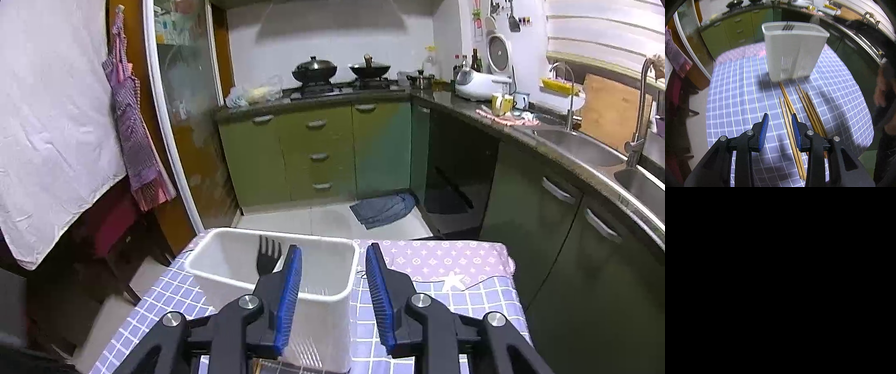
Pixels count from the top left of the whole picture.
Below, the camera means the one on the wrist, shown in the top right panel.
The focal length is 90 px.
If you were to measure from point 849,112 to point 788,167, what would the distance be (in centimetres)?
25.2

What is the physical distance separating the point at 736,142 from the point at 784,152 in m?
0.158

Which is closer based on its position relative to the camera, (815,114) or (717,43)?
(815,114)

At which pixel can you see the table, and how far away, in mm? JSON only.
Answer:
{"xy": [734, 92], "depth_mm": 252}

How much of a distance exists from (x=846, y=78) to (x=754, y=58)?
388 mm

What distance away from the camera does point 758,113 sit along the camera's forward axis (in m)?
0.225

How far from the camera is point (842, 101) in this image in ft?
0.805

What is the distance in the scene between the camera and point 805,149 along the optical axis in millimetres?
62

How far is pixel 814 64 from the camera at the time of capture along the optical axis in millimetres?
232

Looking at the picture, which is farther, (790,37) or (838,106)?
(838,106)

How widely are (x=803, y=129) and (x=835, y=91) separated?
0.251 m

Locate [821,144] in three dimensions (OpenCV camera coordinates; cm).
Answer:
(3.4, 4.1, 5.9)

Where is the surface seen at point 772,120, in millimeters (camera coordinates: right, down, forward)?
(-17, 68, 218)

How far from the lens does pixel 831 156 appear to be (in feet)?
0.165

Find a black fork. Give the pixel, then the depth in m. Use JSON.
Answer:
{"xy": [787, 27], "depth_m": 0.167}

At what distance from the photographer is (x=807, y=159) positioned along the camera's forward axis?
0.171 m

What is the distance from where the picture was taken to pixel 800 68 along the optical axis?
234 millimetres

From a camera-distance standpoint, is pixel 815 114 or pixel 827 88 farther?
pixel 827 88

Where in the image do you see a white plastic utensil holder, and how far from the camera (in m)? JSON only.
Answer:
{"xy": [792, 52], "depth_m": 0.176}

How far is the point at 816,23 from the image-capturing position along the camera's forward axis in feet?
2.107
